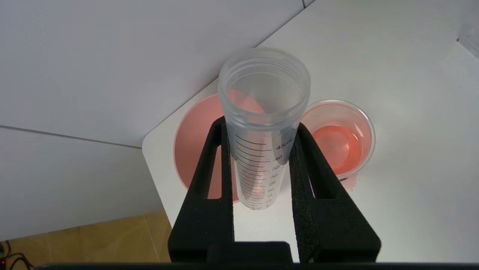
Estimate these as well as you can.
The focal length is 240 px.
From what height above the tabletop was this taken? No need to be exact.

About 14 inches

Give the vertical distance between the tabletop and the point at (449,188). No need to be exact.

About 0 inches

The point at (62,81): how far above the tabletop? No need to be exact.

About 8 inches

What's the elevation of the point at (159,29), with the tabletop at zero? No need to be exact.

About 6 inches

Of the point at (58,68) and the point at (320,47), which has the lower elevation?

The point at (320,47)

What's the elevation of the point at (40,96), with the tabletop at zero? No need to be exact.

About 8 inches

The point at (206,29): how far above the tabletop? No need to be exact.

About 4 inches

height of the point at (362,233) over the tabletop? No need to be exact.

About 11 inches

